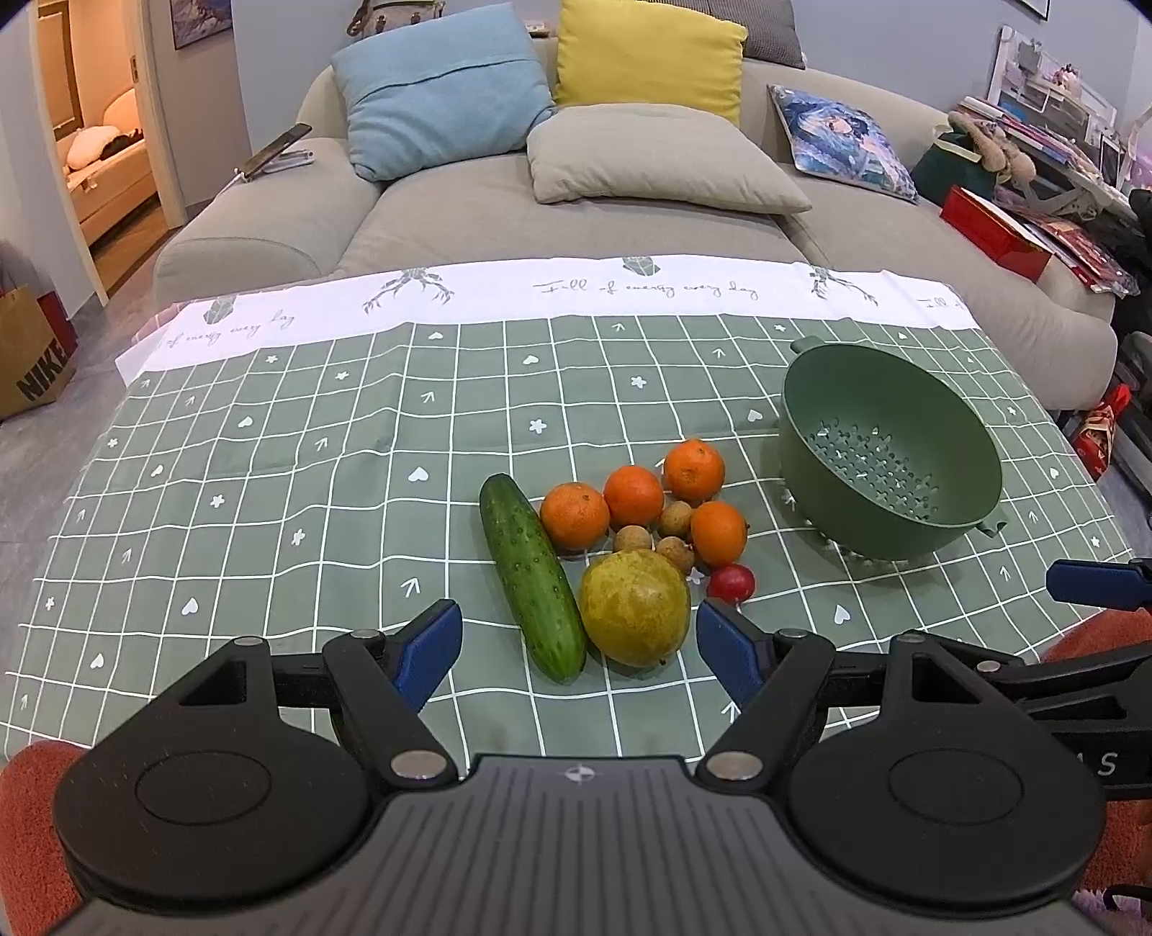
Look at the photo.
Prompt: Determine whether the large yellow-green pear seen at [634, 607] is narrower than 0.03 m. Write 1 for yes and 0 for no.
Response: 0

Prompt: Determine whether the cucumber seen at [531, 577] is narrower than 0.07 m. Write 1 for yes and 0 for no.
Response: 1

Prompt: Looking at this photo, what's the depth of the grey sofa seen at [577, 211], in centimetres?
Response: 73.5

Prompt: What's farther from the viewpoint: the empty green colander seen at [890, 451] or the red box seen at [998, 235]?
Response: red box

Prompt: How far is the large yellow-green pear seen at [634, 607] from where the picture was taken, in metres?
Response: 0.276

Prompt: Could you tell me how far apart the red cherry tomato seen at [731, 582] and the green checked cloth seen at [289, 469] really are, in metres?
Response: 0.354

